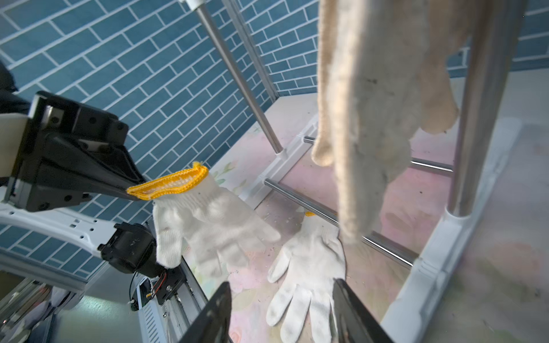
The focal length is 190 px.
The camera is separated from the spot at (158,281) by 0.462 m.
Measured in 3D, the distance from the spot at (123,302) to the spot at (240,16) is 0.980 m.
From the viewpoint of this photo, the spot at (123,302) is 0.501 m away.
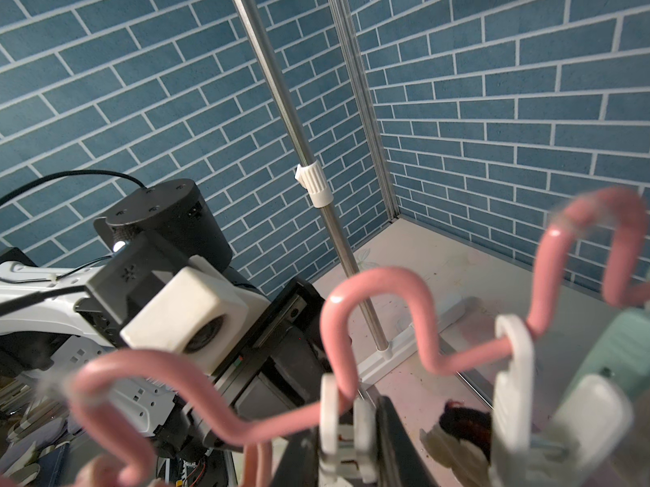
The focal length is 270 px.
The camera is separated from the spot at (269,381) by 0.154 m.
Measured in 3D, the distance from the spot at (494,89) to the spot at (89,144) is 0.775 m.
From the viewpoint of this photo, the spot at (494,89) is 0.482 m away.
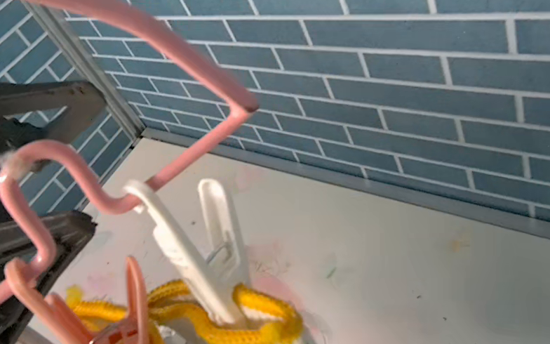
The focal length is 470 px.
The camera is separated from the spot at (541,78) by 0.422 m.
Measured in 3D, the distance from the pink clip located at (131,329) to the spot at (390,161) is 0.509 m.
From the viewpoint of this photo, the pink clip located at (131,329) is 0.184 m away.
